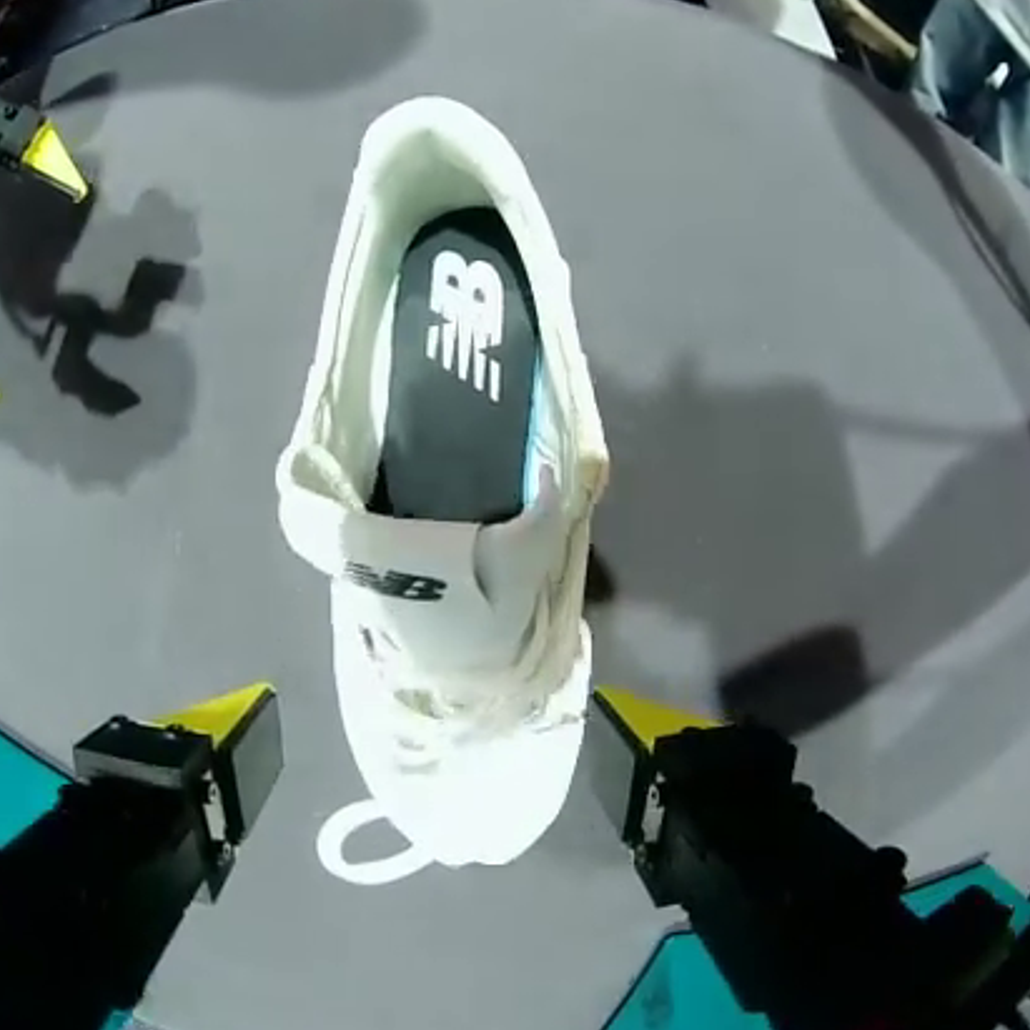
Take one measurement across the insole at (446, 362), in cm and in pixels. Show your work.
Physical size ≈ 5.5 cm
Endpoints: (391, 357), (534, 371)
Size in pixels = √((534 − 391)² + (371 − 357)²) = 144 px
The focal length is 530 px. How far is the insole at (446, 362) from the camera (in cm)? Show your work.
Distance = focal length × physical size ÷ size in pixels = 530 × 5.5 ÷ 144 = 20.2 cm
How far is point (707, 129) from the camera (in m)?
0.223
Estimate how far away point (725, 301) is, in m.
0.226
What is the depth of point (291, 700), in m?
0.247
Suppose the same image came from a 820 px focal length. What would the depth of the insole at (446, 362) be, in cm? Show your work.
Distance = focal length × physical size ÷ size in pixels = 820 × 5.5 ÷ 144 = 31.3 cm
